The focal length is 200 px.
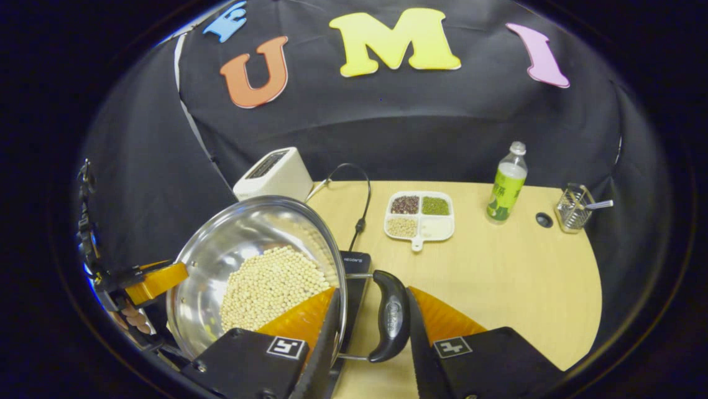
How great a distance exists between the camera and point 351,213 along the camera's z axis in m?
0.522

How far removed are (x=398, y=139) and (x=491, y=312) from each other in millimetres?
590

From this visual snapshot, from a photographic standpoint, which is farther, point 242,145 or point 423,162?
point 242,145

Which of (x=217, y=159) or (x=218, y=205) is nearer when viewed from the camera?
(x=217, y=159)

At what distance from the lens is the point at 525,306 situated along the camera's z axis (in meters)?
0.205

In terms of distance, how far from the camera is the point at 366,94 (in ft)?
1.784

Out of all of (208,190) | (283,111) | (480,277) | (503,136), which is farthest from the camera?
(208,190)

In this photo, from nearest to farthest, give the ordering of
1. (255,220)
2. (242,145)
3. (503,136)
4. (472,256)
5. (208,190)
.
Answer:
1. (255,220)
2. (472,256)
3. (503,136)
4. (242,145)
5. (208,190)

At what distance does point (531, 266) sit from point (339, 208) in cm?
50.4

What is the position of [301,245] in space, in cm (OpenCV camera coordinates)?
(-6.1, 5.9, 22.2)

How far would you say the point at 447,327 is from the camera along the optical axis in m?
0.071

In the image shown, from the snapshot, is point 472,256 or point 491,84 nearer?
point 472,256

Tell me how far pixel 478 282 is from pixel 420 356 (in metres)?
0.320

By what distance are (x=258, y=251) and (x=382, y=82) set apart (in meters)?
0.583

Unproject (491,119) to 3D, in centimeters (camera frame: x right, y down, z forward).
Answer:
(41.2, -28.9, 46.2)

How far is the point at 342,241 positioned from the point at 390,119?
439mm

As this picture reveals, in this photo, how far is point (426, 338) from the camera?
6.5 centimetres

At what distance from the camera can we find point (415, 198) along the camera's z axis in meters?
0.495

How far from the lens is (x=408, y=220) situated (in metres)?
0.440

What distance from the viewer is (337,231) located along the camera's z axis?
1.569 feet

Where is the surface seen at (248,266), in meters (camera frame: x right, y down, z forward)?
(-0.142, 0.098, 0.228)

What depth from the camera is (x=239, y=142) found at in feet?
2.347

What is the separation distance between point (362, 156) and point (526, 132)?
583mm
